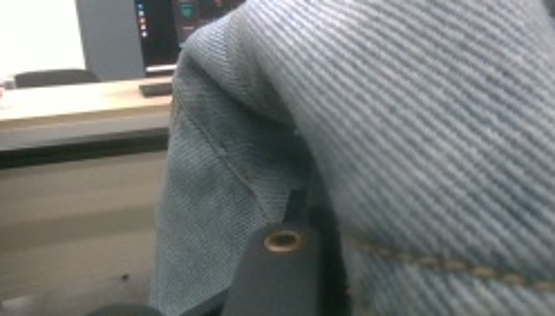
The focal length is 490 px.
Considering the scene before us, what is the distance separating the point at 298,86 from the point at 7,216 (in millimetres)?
1469

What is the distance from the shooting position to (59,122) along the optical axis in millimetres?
1295

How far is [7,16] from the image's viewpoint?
3.874 meters

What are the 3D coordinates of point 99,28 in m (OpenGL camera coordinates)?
(-1.390, 1.035, -4.063)

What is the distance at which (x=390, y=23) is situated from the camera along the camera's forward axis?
2.48 inches

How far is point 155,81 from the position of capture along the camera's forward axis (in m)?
1.661

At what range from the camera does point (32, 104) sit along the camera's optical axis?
1.491 meters

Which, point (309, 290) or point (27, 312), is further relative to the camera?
point (27, 312)

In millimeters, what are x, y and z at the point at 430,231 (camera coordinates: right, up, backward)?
(19, -9, -58)

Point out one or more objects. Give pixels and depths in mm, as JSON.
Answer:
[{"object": "cloth", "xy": [439, 144], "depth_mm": 59}]

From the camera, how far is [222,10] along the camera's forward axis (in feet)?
5.417

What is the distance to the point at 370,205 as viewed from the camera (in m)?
0.063

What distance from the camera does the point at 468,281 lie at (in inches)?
2.19

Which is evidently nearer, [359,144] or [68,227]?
[359,144]

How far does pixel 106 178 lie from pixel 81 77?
2.731 feet

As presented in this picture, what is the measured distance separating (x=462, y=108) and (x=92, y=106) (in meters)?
1.437

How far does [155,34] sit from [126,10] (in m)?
2.689
